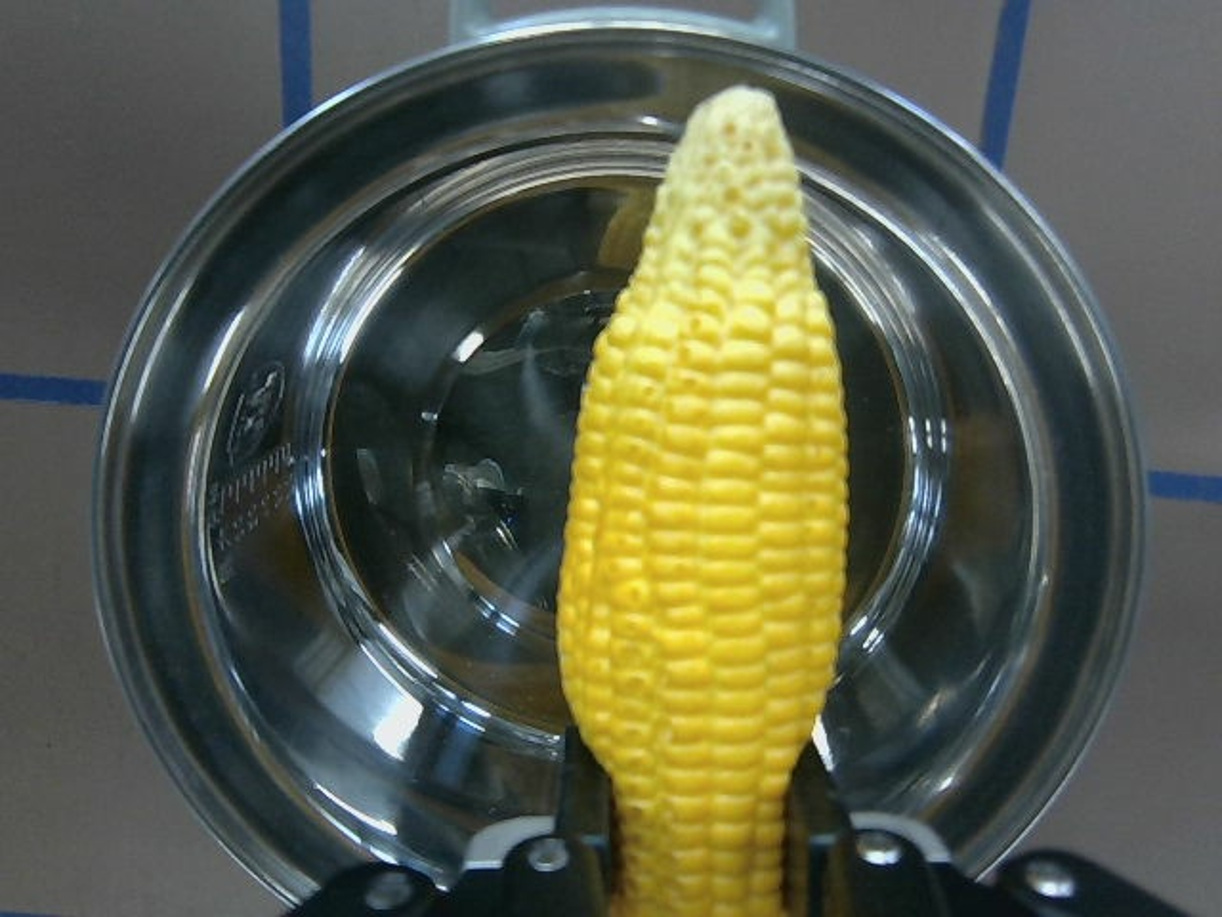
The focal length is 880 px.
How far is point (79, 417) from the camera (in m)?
0.326
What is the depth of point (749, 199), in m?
0.134
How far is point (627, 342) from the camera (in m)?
0.138
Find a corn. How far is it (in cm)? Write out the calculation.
Position in the image: (709, 554)
Edges: (569, 495), (846, 511)
Apparent span = sqrt((846 - 569)^2 + (511 - 495)^2) = 277 px
True span ≈ 4.4 cm
Distance = focal length * true span / apparent span = 880 * 4.4 / 277 = 14.0 cm
